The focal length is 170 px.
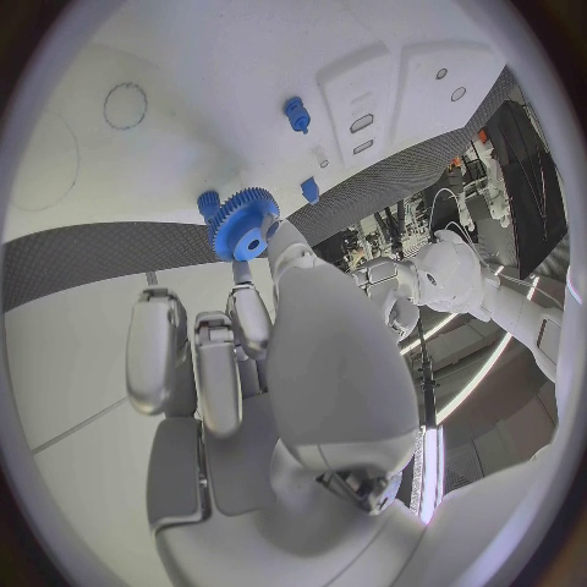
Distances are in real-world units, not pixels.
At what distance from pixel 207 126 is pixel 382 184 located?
35.2cm

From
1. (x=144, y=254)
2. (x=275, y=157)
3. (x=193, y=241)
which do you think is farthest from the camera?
(x=193, y=241)

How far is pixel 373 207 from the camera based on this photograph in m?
0.448

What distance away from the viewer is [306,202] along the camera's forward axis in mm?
260

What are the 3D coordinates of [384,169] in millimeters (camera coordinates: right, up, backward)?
(174, 180, -236)

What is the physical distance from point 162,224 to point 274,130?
0.139m

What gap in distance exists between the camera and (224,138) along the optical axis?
9.4 cm

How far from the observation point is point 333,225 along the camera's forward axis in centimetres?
48.1

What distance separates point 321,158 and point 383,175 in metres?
0.205

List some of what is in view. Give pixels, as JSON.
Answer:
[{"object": "gear", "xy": [245, 223]}]

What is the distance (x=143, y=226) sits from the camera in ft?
0.422

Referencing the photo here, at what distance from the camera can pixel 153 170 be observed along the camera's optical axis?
0.081 m

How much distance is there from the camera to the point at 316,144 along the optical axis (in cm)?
13.6

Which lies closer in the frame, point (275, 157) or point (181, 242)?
point (275, 157)

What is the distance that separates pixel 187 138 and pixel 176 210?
0.073 m

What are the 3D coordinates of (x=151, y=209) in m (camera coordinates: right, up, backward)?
(-0.123, 0.061, -0.111)

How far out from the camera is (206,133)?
0.082m

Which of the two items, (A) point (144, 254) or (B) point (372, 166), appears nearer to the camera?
(A) point (144, 254)
